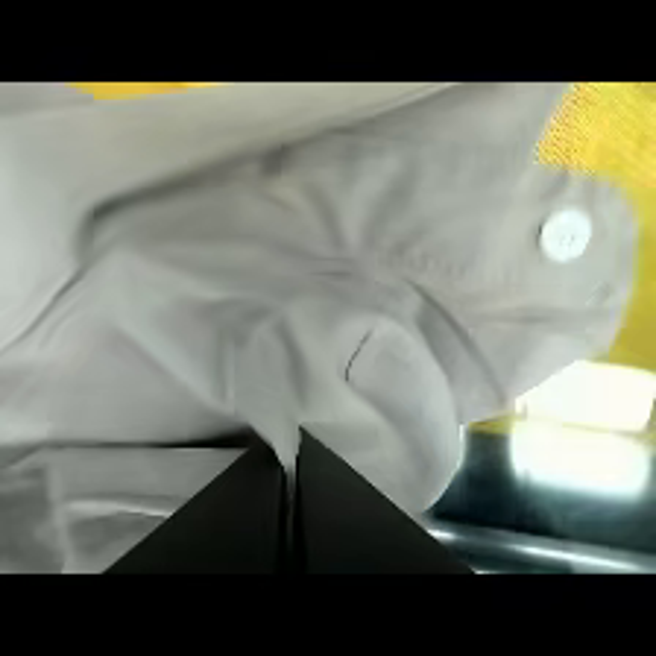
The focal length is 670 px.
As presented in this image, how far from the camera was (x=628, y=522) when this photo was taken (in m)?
0.24

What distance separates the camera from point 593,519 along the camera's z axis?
0.809ft

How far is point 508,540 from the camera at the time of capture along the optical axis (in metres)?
0.26

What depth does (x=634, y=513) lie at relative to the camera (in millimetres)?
242
